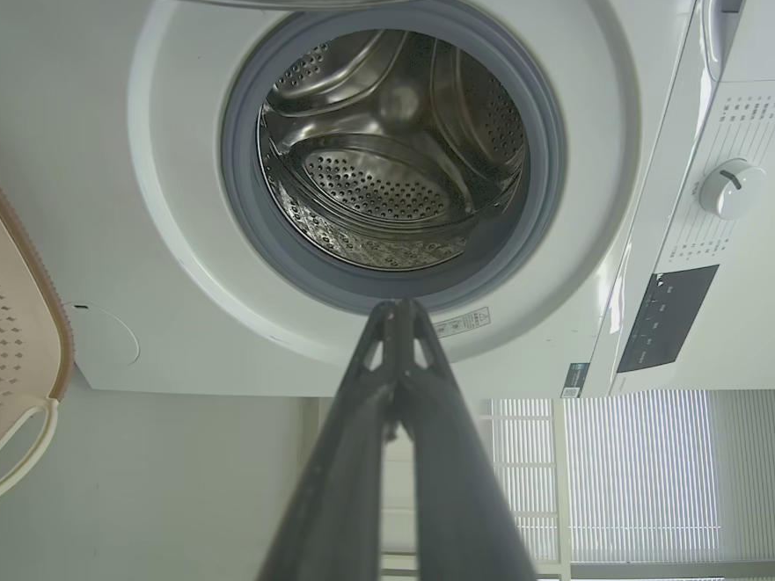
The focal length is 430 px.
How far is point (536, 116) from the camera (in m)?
0.394
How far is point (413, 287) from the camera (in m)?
0.534
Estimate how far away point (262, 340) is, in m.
0.552
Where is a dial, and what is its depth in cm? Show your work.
Position in the image: (731, 191)
Edge pixels: (719, 216), (746, 162)
Size in pixels = √((746 - 719)² + (216 - 162)²) = 60 px
Physical size ≈ 5.7 cm
Distance = focal length × physical size / size in pixels = 430 × 5.7 / 60 = 40.9 cm
